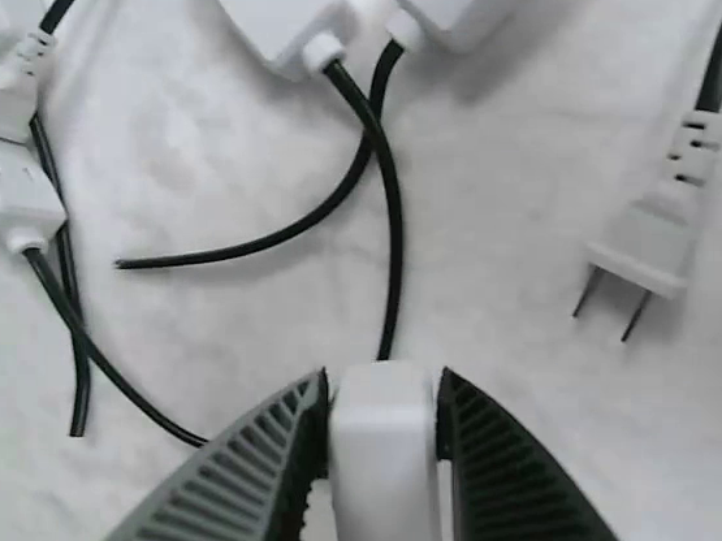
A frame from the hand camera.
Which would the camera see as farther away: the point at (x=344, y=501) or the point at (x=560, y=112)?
the point at (x=560, y=112)
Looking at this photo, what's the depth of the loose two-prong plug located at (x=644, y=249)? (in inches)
about 5.1 inches
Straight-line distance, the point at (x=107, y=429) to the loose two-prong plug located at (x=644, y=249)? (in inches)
about 7.1 inches
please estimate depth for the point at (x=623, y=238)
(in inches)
about 5.2 inches
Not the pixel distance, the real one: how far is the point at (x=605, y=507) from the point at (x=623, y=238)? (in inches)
about 2.7 inches
